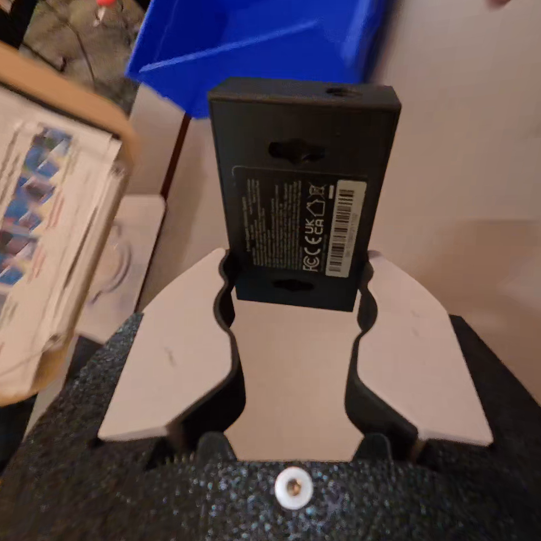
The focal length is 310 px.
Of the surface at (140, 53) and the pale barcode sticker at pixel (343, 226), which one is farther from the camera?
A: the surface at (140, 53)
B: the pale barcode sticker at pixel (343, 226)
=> A
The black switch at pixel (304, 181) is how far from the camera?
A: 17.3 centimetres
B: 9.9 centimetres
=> B
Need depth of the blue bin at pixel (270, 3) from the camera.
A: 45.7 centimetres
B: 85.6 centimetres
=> A
